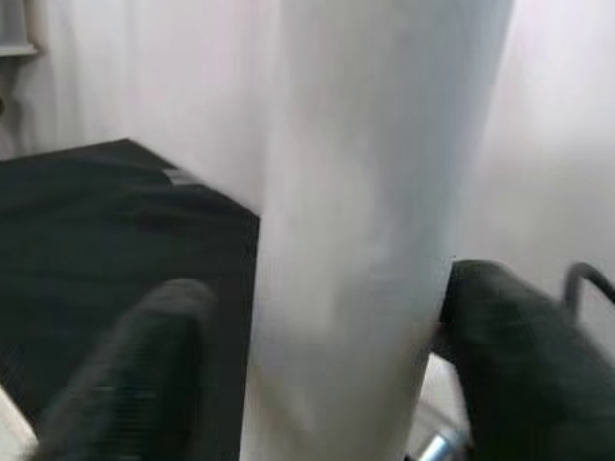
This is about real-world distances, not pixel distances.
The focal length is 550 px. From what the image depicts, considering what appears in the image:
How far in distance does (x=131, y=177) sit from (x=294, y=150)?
32.10 inches

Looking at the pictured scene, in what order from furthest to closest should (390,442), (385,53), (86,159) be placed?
(86,159) → (390,442) → (385,53)

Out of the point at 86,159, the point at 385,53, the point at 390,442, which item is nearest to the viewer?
the point at 385,53

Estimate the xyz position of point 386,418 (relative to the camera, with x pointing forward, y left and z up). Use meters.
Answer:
(0.088, -0.013, -0.030)

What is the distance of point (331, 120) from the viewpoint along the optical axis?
70 mm

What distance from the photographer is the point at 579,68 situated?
18.39 inches

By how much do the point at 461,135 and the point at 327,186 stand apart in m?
0.019

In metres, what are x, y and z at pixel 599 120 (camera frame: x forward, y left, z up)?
(0.466, -0.245, 0.092)

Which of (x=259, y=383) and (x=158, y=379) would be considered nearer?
(x=158, y=379)

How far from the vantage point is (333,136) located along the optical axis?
71 millimetres

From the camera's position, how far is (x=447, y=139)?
0.236ft

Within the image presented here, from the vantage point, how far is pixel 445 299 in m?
0.091

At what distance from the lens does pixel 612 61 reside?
0.448m

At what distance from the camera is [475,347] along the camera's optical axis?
7.9 cm

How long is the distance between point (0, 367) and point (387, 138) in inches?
17.61

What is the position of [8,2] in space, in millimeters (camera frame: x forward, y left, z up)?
(1016, 572, 437)

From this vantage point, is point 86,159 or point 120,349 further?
point 86,159

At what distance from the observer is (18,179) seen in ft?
2.695

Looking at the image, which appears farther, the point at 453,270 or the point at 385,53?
the point at 453,270

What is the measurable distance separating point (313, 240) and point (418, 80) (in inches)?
1.00

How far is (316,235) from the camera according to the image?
0.077m

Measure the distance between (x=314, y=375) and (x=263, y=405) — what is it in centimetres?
1.4
